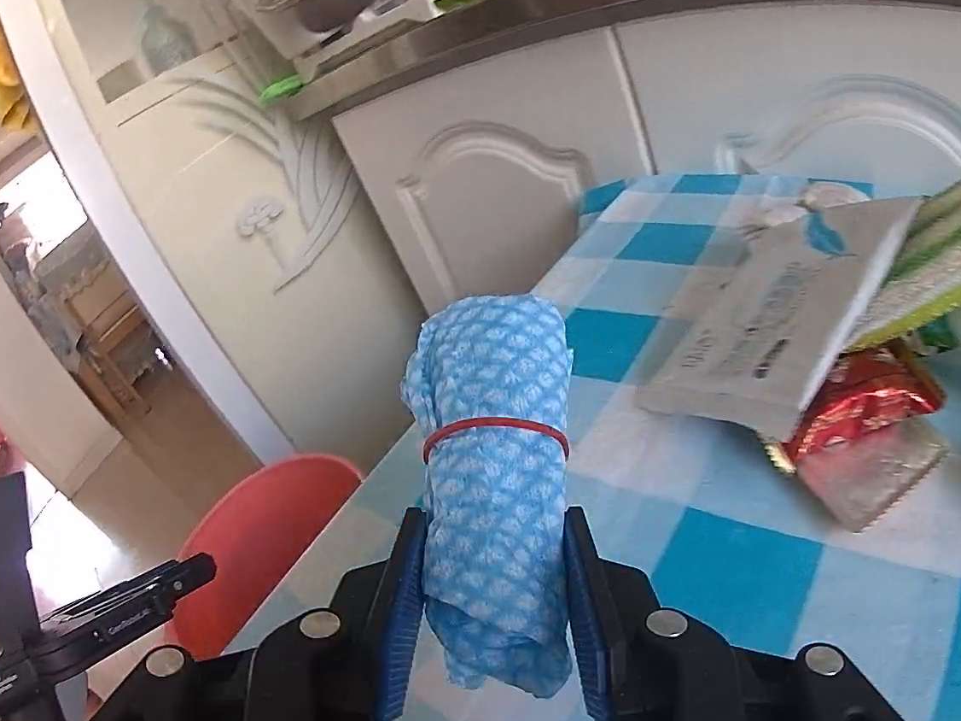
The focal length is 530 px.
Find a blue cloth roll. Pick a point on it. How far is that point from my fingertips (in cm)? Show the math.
Where the fingertips would meet: pixel (506, 537), depth ≈ 12.9 cm
Blue cloth roll: pixel (497, 459), depth ≈ 11.4 cm
Ahead = object depth − fingertip depth = 11.4 − 12.9 = -1.5 cm
Right of the fingertips ≈ -0.2 cm
Down from the fingertips ≈ -2.2 cm
Total distance = √(ahead² + right² + down²) = √((-1.5)² + (-0.2)² + (-2.2)²) = 2.7 cm
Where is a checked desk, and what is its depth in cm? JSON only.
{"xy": [881, 595], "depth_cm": 13.2}
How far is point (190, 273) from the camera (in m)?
0.577
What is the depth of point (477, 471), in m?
0.112
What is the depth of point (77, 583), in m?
1.311
